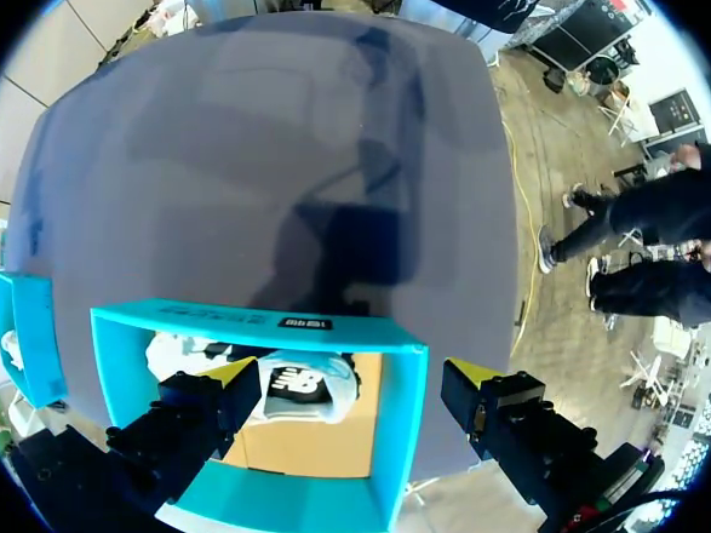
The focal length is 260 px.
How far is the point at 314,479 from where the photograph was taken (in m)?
0.320

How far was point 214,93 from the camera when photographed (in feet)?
1.079

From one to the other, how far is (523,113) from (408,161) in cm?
174.6

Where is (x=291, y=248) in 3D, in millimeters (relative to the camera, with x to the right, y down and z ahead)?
(-87, -24, 339)

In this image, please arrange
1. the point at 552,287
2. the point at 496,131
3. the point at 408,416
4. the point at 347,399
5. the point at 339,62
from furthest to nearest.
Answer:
the point at 552,287, the point at 496,131, the point at 339,62, the point at 347,399, the point at 408,416

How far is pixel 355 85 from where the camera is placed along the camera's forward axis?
35.8 centimetres

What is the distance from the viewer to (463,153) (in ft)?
1.235

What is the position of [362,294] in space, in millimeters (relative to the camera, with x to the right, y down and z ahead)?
(10, 39, 349)

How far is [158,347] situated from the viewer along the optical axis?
251 millimetres

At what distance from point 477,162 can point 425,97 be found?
0.491 ft

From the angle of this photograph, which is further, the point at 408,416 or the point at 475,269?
the point at 475,269

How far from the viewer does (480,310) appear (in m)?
0.371

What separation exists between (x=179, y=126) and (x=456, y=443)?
2.479 feet

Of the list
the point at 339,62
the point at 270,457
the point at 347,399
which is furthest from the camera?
the point at 339,62

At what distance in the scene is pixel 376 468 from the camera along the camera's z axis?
308 millimetres

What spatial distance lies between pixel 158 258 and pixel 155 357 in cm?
15.5

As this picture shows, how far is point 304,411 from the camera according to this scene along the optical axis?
256 millimetres

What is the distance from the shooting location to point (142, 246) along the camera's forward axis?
1.014 ft

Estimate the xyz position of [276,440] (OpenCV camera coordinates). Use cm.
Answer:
(-12.2, 27.3, 32.1)

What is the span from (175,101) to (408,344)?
0.555 m

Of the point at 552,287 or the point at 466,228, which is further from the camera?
the point at 552,287

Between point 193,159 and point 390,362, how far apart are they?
1.386 ft

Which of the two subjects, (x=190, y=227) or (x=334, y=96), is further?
(x=334, y=96)
